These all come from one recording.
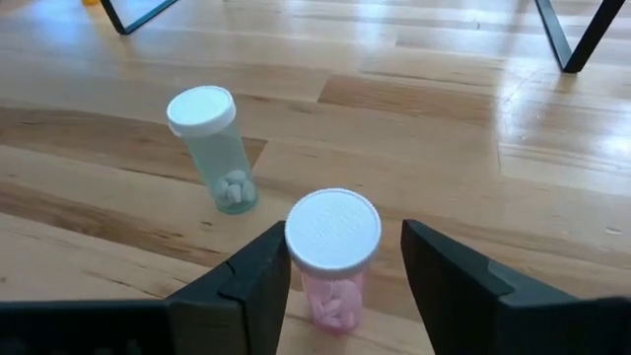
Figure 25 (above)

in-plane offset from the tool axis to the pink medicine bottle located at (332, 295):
Left by 0.3 inches, down by 0.5 inches
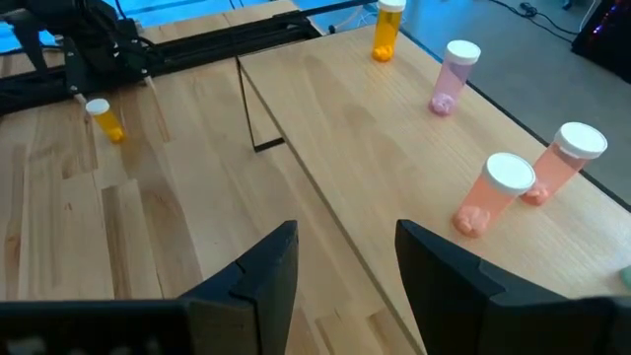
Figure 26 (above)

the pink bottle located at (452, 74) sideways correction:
Right by 3.9 inches
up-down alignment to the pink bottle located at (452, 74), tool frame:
Up by 1.7 inches
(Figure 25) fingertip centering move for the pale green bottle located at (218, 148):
Left by 2.1 inches, up by 0.8 inches
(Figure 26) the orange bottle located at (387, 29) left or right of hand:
Right
